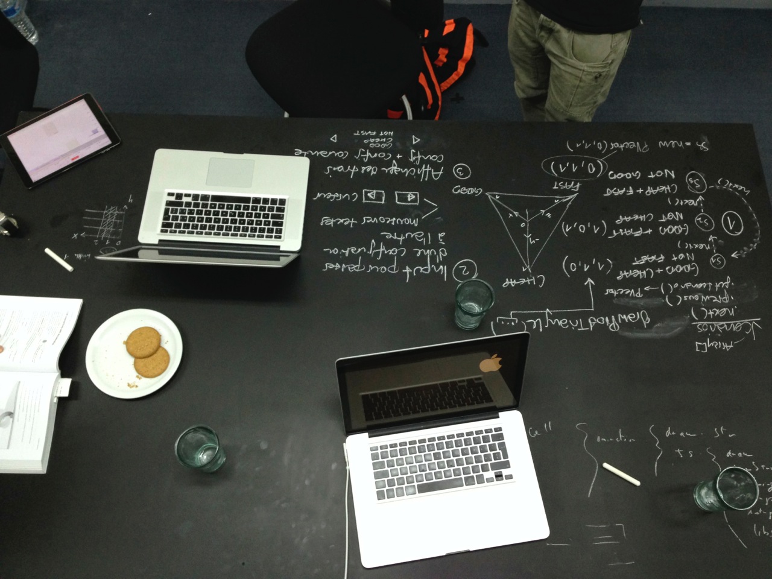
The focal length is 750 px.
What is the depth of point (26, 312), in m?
1.455
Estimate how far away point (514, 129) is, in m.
1.637
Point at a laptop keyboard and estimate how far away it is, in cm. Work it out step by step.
Location: (439, 463)
Edges: (374, 473), (507, 454)
Size in the image = sqrt((507 - 374)**2 + (473 - 454)**2) = 134 px
Real size ~ 24.2 cm
Depth = focal length * real size / size in the image = 750 * 24.2 / 134 = 135.4 cm
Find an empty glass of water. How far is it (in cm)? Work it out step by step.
Location: (727, 491)
Edges: (694, 498), (757, 485)
Size in the image = sqrt((757 - 694)**2 + (498 - 485)**2) = 64 px
Real size ~ 11.3 cm
Depth = focal length * real size / size in the image = 750 * 11.3 / 64 = 132.4 cm
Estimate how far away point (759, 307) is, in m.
1.481
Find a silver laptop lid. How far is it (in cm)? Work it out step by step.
Location: (200, 255)
Edges: (96, 256), (295, 256)
Size in the image = 295 - 96 = 199 px
Real size ~ 38.3 cm
Depth = focal length * real size / size in the image = 750 * 38.3 / 199 = 144.3 cm
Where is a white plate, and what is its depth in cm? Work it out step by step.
Location: (121, 362)
Edges: (91, 381), (173, 322)
Size in the image = sqrt((173 - 91)**2 + (381 - 322)**2) = 101 px
Real size ~ 19.1 cm
Depth = focal length * real size / size in the image = 750 * 19.1 / 101 = 141.8 cm
